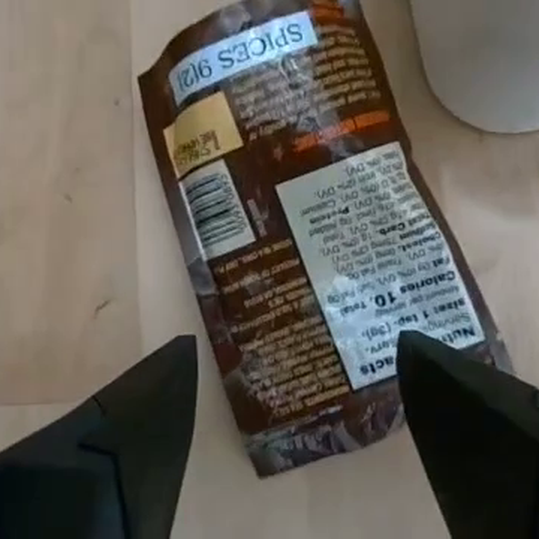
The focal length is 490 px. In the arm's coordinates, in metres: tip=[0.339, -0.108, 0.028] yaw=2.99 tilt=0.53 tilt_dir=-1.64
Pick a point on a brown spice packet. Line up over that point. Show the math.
Brown spice packet: at (325, 259)
Spot straight below the gripper: (289, 355)
Error right in the image ≈ 0.010 m
Error up in the image ≈ 0.026 m
Image right, in the arm's axes = (cos(yaw), sin(yaw)) = (cos(2.99), sin(2.99)) = (-0.989, 0.151)
Image up, in the arm's axes = (-sin(yaw), cos(yaw)) = (-0.151, -0.989)
Move = error right × image right + error up × image up = 0.010 × (-0.989, 0.151) + 0.026 × (-0.151, -0.989) = (-0.014, -0.024) m
Target = tip + move = (0.339, -0.108) + (-0.014, -0.024) = (0.325, -0.132) m
Length of the move = √((-0.014)² + (-0.024)²) = 0.028 m
Lined up already (within 0.02 m)? 0.028 ≥ 0.02, so no
